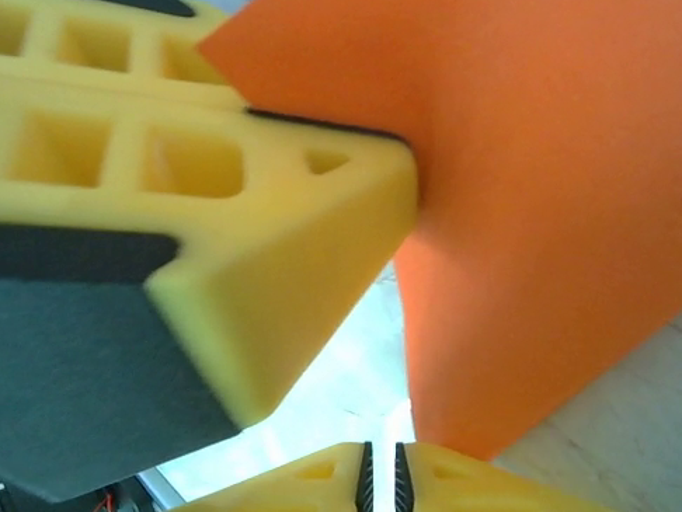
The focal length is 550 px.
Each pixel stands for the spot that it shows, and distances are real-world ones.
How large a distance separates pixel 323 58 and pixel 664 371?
0.053 meters

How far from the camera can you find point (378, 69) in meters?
0.063

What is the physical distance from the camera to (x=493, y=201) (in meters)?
0.068

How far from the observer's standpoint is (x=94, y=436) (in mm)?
66

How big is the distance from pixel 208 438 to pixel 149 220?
0.115 feet

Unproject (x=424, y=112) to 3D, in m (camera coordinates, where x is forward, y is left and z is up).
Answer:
(0.068, -0.010, 0.018)

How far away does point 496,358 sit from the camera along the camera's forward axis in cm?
7.7

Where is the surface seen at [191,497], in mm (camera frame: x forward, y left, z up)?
(275, 74, -120)

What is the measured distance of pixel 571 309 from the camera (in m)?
0.065

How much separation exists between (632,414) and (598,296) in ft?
0.056

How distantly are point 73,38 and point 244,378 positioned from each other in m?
0.047

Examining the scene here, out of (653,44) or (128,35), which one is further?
(128,35)

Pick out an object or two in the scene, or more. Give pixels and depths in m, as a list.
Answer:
- paper (606,133): 0.055 m

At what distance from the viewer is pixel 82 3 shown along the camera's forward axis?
71mm

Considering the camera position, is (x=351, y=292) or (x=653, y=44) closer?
(x=653, y=44)

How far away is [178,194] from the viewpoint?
66 mm

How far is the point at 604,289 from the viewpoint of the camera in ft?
0.202
